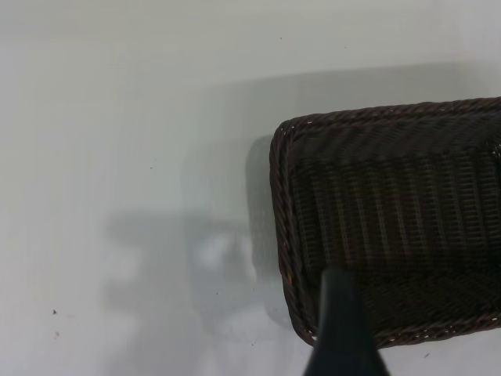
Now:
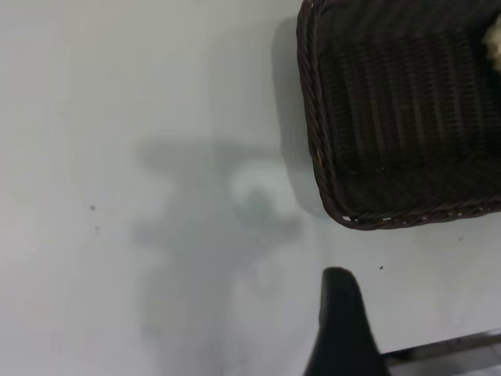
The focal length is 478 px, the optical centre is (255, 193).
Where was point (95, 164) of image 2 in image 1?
[63, 270]
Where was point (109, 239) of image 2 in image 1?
[70, 349]
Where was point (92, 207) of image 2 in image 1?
[56, 315]
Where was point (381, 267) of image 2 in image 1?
out of view
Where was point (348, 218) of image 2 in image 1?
[317, 339]
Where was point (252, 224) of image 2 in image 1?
[220, 335]
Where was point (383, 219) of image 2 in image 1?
hidden
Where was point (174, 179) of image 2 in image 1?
[143, 287]
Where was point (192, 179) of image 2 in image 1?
[162, 287]
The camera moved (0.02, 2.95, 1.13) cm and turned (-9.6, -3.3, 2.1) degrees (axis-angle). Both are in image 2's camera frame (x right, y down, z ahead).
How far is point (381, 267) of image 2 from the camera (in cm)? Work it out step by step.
In image 1: out of view, so can't triangulate
Depth ≈ 50.4 cm
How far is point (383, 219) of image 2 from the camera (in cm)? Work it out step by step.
In image 1: hidden, so can't triangulate
Depth ≈ 39.7 cm
